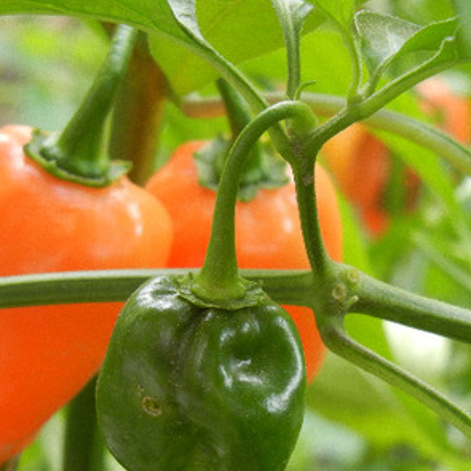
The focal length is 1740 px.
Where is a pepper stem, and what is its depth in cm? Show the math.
Location: (225, 203)
Edges: (205, 300), (277, 102)
Size in the image = sqrt((277 - 205)^2 + (300 - 102)^2) = 211 px
Real size ≈ 2.5 cm
Depth = focal length * real size / size in the image = 1740 * 2.5 / 211 = 20.6 cm
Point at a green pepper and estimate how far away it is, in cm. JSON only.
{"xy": [201, 390], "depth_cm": 20.5}
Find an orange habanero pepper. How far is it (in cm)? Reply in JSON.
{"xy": [10, 347], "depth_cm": 25.0}
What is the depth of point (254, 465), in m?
0.204
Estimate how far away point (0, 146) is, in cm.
26.3
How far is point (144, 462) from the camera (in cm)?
20.9
